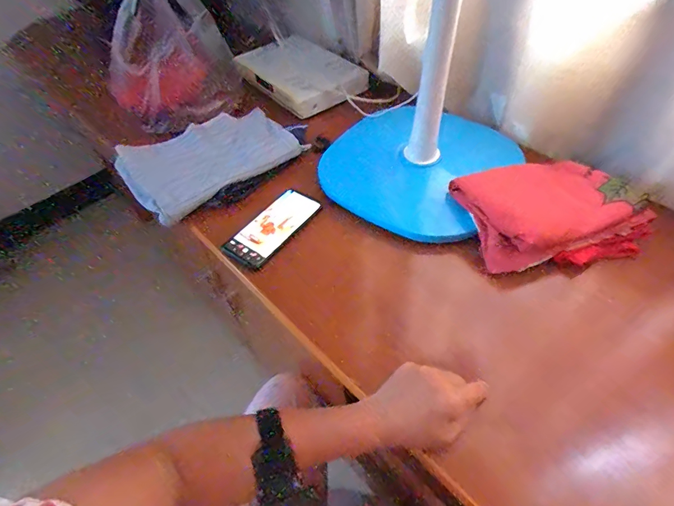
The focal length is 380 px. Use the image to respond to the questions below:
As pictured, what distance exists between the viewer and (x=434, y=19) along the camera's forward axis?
18.44 inches

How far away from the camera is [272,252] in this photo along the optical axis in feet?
1.815

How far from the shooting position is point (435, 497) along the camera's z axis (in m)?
0.475

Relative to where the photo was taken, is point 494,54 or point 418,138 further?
point 494,54

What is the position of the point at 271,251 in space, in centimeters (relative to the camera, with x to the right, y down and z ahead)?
(-9.6, -0.2, 55.3)

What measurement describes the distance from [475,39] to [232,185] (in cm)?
48.6

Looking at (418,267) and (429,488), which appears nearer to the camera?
(429,488)

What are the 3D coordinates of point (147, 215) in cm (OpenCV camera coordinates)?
(-29.1, -5.8, 58.2)

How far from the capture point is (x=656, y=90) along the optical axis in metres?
0.524

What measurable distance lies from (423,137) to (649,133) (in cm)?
31.9

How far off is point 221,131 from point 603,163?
65.4cm

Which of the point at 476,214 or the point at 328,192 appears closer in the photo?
the point at 476,214

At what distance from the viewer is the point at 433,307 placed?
957 millimetres

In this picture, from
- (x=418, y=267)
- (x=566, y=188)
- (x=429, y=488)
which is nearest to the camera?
(x=429, y=488)

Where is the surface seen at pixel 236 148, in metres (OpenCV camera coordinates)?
(-0.182, -0.189, 0.686)

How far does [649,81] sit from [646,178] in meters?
0.137

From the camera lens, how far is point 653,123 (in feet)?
1.769

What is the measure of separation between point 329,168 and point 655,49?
1.561 feet

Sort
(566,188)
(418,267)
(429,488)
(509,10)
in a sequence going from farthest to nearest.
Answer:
(418,267) → (509,10) → (566,188) → (429,488)

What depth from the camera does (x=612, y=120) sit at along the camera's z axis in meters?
0.579

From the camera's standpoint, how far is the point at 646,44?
0.508 m

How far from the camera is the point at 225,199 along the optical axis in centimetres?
64.0

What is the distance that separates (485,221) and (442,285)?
17.64 inches
